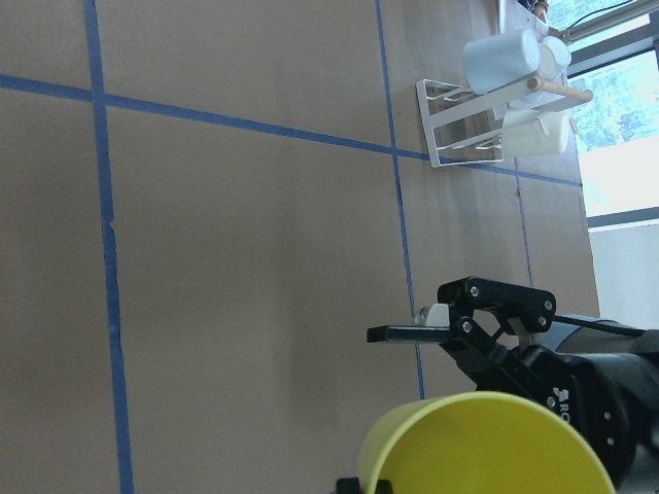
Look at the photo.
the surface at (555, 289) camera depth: 1024 millimetres.
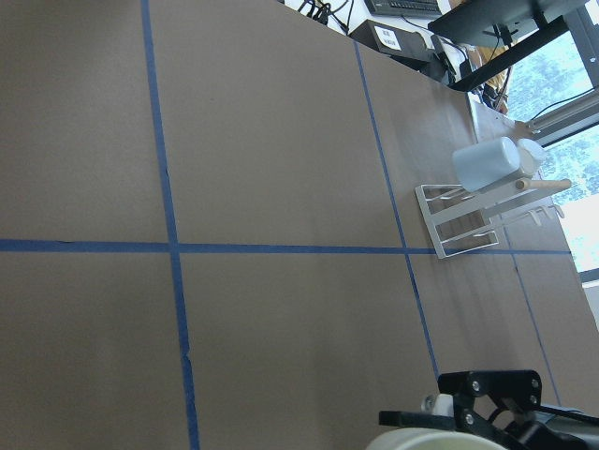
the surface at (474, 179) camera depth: 705 millimetres.
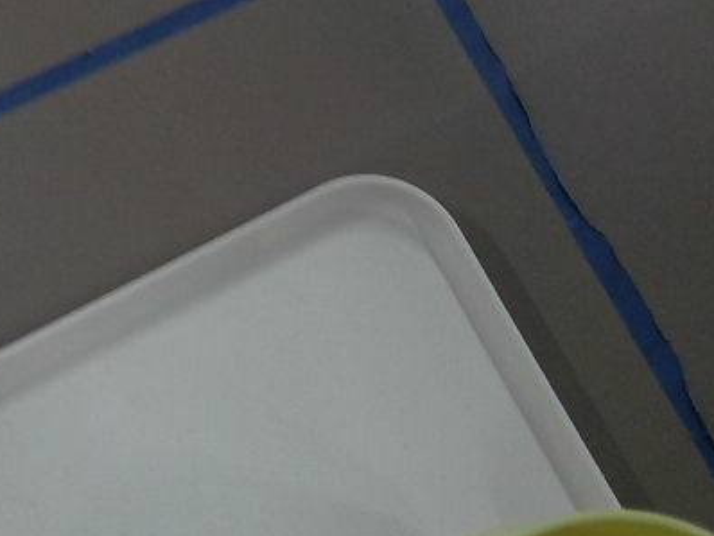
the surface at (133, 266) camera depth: 323 millimetres.
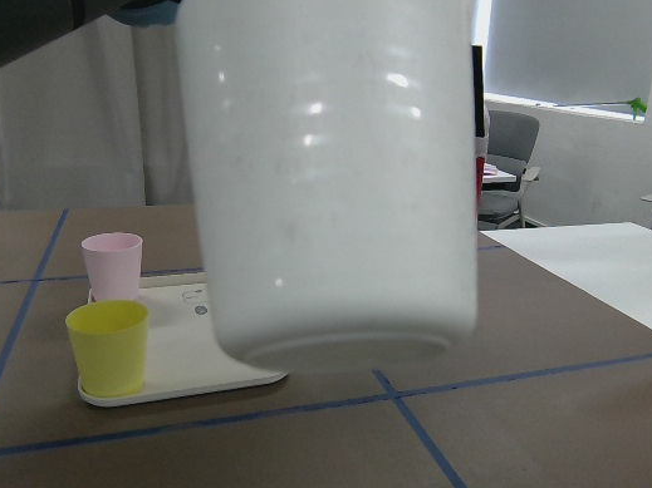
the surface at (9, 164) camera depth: 1730 millimetres.
